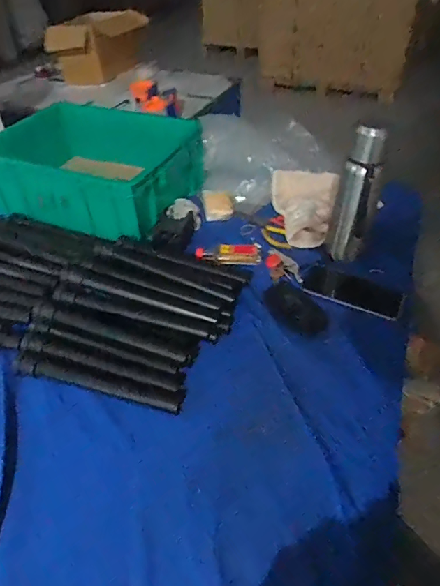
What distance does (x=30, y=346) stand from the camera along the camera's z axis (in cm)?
60.1

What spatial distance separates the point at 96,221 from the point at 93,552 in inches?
22.21

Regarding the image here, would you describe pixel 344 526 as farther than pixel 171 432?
No

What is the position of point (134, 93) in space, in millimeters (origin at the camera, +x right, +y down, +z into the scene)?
(-280, -651, 1316)

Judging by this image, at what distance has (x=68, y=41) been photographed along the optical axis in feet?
4.920

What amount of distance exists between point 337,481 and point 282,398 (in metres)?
0.119

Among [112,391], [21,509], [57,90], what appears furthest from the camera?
[57,90]

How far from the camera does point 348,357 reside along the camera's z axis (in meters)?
0.585

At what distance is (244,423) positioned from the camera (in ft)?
1.722

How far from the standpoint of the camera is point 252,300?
0.682 m

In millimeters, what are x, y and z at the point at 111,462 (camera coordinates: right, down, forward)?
(-134, 210, 496)

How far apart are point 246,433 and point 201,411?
2.62 inches

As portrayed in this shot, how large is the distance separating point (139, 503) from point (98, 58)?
1641mm

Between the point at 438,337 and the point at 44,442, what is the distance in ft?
3.392

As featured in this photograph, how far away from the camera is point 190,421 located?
52.4cm

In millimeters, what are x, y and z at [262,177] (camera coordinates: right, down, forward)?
(98, -264, 918)

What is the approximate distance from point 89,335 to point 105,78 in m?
1.411

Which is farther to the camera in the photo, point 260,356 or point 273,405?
point 260,356

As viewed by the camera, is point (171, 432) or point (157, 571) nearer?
point (157, 571)

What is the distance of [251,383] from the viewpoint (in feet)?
1.866

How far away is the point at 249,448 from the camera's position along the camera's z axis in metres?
0.500

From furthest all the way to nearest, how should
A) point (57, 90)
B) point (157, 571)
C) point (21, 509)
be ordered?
1. point (57, 90)
2. point (21, 509)
3. point (157, 571)

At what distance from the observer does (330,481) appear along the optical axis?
18.50 inches
